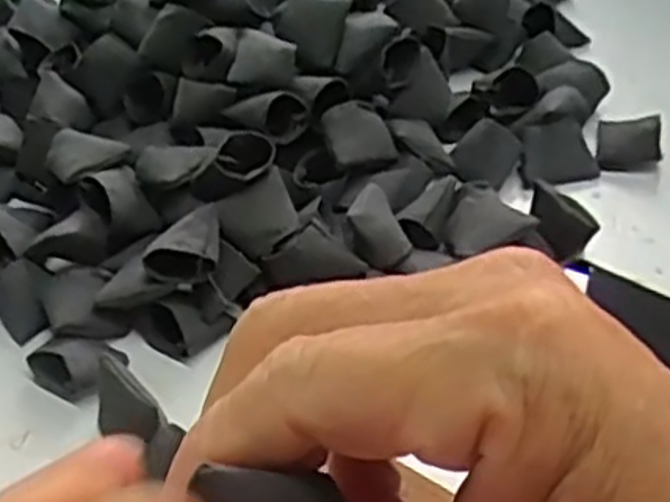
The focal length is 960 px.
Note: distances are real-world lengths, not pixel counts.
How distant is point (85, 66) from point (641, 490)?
519 mm

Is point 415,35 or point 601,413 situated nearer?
point 601,413

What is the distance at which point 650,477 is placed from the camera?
0.447 feet

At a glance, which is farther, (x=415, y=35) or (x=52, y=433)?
(x=415, y=35)

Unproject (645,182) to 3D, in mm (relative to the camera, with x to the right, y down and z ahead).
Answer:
(174, -38, 569)

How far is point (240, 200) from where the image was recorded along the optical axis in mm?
489

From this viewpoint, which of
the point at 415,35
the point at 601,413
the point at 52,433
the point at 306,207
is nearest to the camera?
the point at 601,413

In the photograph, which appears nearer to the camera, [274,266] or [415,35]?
[274,266]

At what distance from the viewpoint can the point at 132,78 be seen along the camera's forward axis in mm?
566

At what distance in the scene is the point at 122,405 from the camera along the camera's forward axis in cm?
42.7

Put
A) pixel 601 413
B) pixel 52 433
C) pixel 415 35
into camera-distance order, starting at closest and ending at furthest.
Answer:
pixel 601 413 → pixel 52 433 → pixel 415 35

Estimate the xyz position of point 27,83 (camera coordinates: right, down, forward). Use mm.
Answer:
(-199, -108, 611)

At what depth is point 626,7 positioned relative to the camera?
2.218ft

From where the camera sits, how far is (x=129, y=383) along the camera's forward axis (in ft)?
1.406

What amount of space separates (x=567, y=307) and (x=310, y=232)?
1.129 ft

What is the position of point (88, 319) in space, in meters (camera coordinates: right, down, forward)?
(-0.125, 0.035, 0.474)

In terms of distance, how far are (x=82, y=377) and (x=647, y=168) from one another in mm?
340

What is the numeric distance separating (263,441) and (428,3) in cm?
55.2

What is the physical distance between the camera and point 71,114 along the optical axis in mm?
584

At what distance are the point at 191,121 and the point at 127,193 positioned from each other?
0.235ft

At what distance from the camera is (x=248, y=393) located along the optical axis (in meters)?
0.148

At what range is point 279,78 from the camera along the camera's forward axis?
550mm

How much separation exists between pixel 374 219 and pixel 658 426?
351 mm
